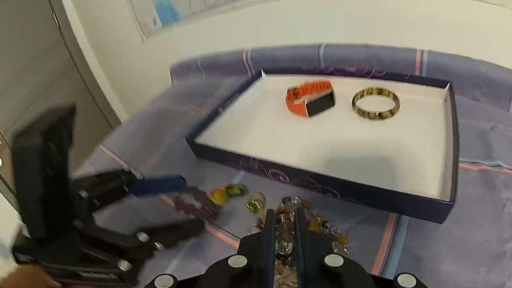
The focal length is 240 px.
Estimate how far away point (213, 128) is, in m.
0.315
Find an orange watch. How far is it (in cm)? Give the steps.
Pixel: (308, 99)
Edge pixels: (287, 107), (333, 90)
Apparent size = √((333 - 287)² + (107 - 90)²) = 49 px
Physical size ≈ 6.2 cm
Depth = focal length × physical size / apparent size = 240 × 6.2 / 49 = 30.4 cm
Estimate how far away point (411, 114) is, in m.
0.249
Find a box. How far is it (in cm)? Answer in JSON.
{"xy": [396, 164], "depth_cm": 20.8}
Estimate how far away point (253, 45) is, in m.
0.455
